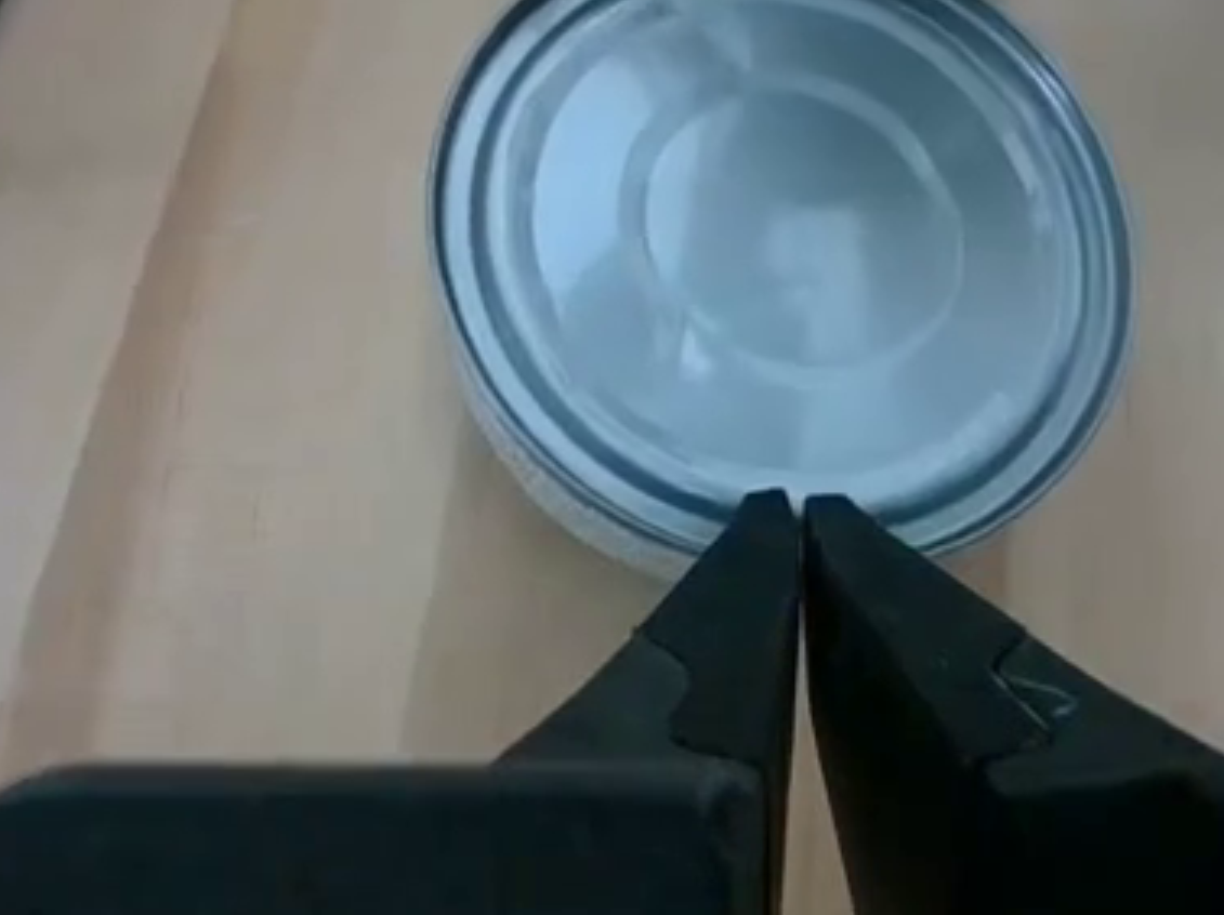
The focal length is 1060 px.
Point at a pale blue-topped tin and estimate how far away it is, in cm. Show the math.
Position in the image: (780, 235)
Edges: (437, 264), (1124, 215)
Span in the image = sqrt((1124 - 437)**2 + (264 - 215)**2) = 689 px
Physical span ~ 8.0 cm
Distance from the camera = focal length * physical span / span in the image = 1060 * 8.0 / 689 = 12.3 cm
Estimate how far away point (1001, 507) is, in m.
0.11
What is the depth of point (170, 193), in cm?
13.6
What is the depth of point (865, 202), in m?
0.12
